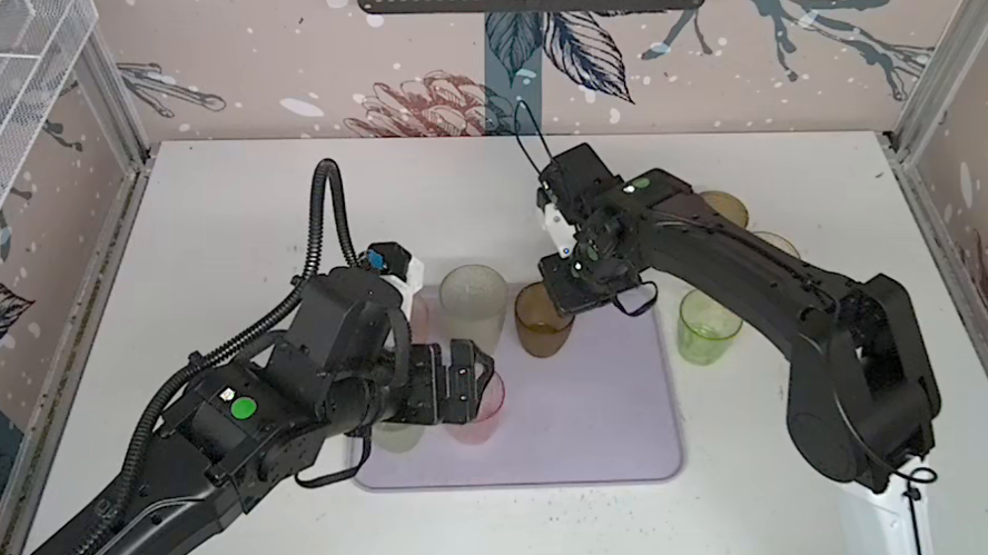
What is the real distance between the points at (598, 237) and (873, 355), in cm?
24.3
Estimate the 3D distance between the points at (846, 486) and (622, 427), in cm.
37.9
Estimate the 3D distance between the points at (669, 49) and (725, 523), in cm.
64.1
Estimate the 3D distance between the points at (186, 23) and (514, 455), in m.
0.71
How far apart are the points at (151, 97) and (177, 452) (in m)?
0.84
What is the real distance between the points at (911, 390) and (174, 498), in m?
0.50
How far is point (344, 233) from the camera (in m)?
0.65
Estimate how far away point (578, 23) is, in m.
1.12
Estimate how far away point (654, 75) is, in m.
1.19
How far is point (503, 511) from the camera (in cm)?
88.1
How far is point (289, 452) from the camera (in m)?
0.51
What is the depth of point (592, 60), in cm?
117.0
